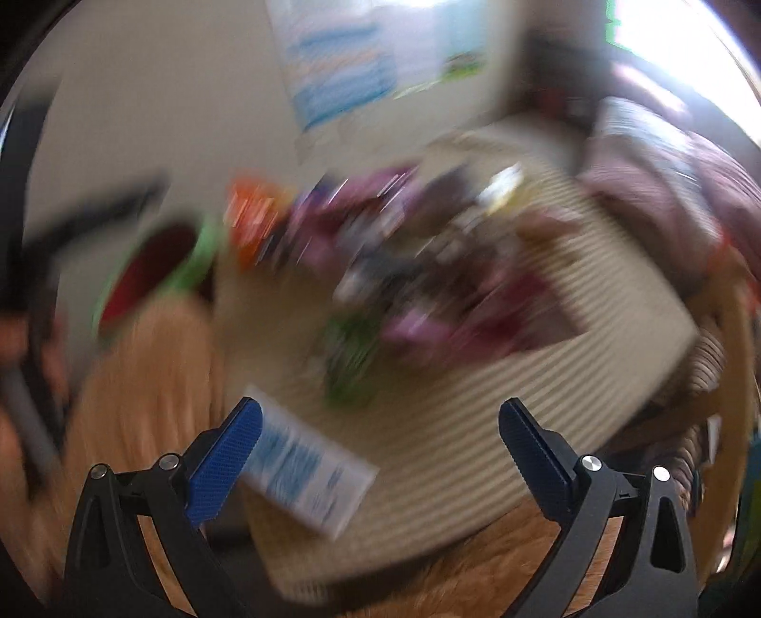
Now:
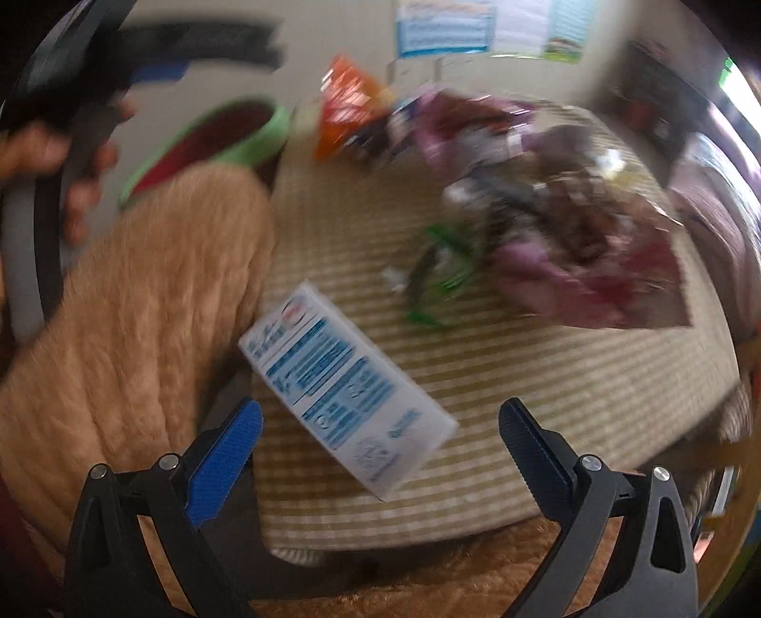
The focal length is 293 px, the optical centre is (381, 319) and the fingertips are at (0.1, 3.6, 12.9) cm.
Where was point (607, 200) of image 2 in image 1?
[479, 247]
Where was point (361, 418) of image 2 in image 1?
[306, 480]
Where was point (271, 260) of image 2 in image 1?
[223, 373]
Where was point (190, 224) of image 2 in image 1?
[157, 362]
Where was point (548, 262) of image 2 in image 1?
[431, 324]
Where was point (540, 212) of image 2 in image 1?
[422, 277]
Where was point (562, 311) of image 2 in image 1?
[457, 357]
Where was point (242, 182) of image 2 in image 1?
[186, 318]
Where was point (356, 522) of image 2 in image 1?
[332, 556]
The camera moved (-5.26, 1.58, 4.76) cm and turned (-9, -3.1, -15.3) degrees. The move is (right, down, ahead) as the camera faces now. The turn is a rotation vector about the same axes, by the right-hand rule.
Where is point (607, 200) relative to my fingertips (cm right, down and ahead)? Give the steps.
In image 1: (479, 247)
Lens distortion: too large to triangulate
Depth ≈ 14.9 cm
Right of the camera ≈ 16.2 cm
Down from the camera ≈ -8.6 cm
Offset = (right, down, depth) - fingertips = (16.2, -8.6, 14.9) - (0.1, 3.6, 12.9) = (16.1, -12.2, 2.0) cm
Is that point where the fingertips would close? no
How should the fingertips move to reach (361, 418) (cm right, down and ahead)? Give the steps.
In image 1: (306, 480)
Lens distortion: too large to triangulate
Depth ≈ 12.4 cm
Right of the camera ≈ -0.9 cm
Down from the camera ≈ 4.4 cm
Offset = (right, down, depth) - fingertips = (-0.9, 4.4, 12.4) - (0.1, 3.6, 12.9) = (-1.0, 0.8, -0.5) cm
Is that point where the fingertips would close? yes
